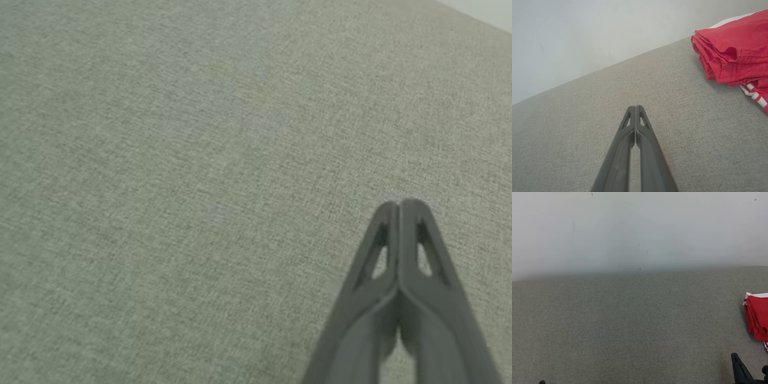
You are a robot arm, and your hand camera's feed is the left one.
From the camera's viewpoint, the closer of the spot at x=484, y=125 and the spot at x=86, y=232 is the spot at x=86, y=232.
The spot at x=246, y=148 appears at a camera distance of 22.6 centimetres.
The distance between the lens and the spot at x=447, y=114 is 26.1 centimetres.
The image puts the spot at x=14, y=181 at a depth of 20.8 centimetres.
